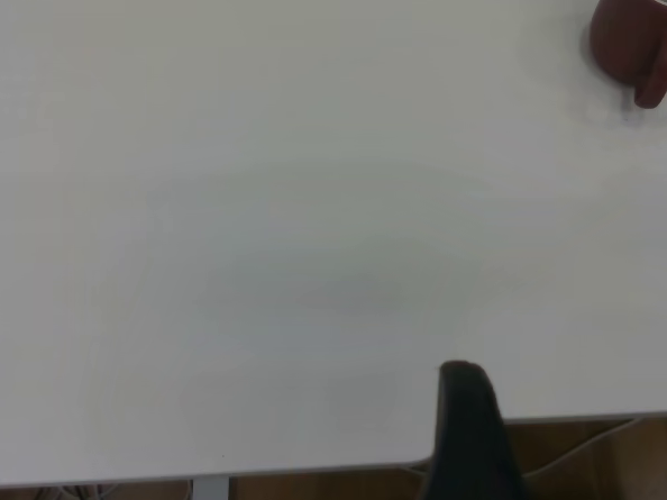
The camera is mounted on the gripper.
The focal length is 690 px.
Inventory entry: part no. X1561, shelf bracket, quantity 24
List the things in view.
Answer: white table, dark brown mug, black gripper finger, brown floor, cables
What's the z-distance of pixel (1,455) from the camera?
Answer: Roughly 458 millimeters from the viewpoint.
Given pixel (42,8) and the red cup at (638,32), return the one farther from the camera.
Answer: Pixel (42,8) is deeper.
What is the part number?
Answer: The part number is X1561.
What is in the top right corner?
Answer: It is a dark reddish-brown mug with a handle.
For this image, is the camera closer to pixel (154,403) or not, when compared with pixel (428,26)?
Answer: yes
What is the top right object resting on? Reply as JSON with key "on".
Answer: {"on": "white table"}
